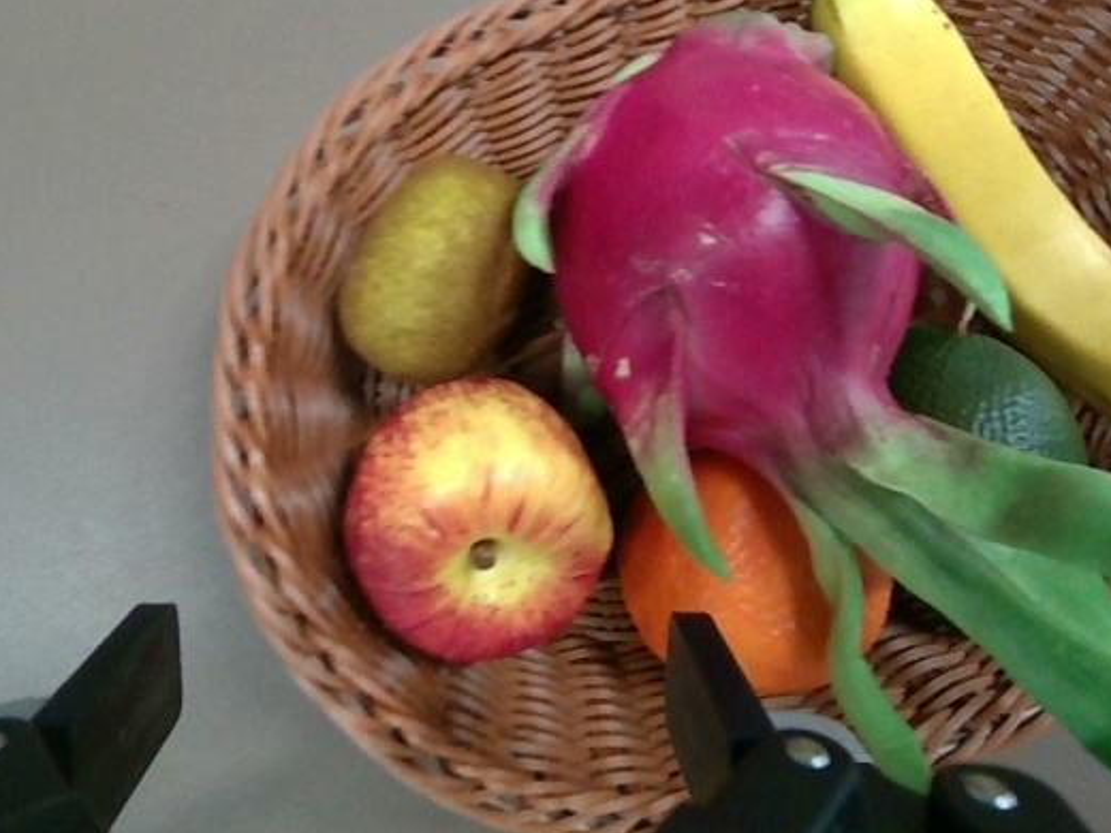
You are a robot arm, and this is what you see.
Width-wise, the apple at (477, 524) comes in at 0.07 meters.
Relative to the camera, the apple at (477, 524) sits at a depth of 0.20 meters.
